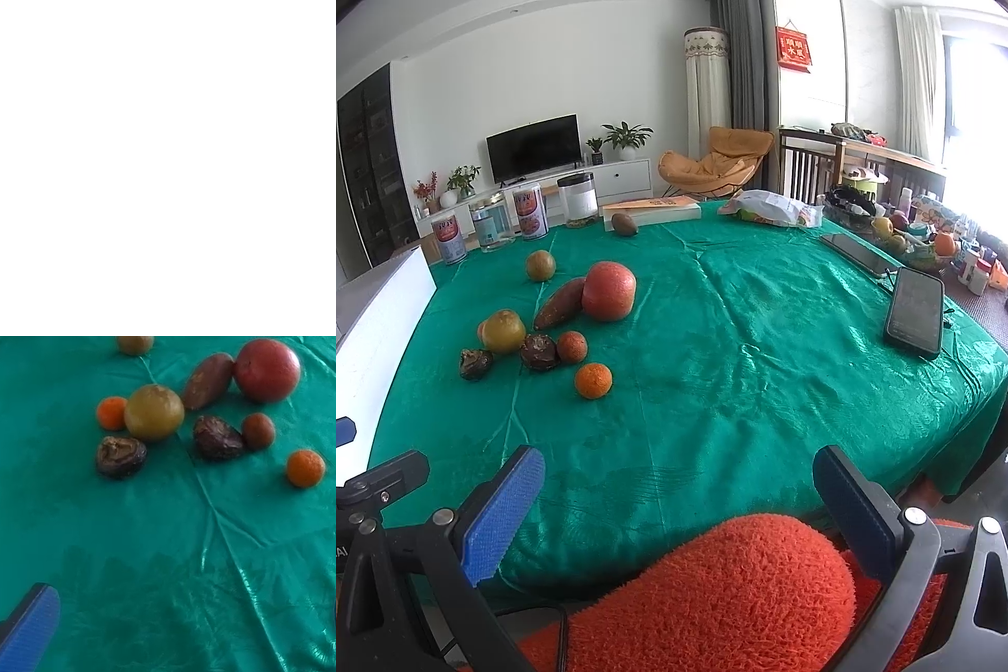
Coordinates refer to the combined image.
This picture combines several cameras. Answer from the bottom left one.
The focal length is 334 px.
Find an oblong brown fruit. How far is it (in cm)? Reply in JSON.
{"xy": [208, 381], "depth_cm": 31.0}
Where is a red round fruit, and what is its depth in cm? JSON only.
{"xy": [267, 371], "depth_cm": 29.6}
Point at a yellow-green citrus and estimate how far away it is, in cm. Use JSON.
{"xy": [154, 413], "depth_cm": 26.3}
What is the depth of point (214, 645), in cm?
18.2
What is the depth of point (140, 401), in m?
0.264
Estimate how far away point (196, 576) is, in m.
0.212
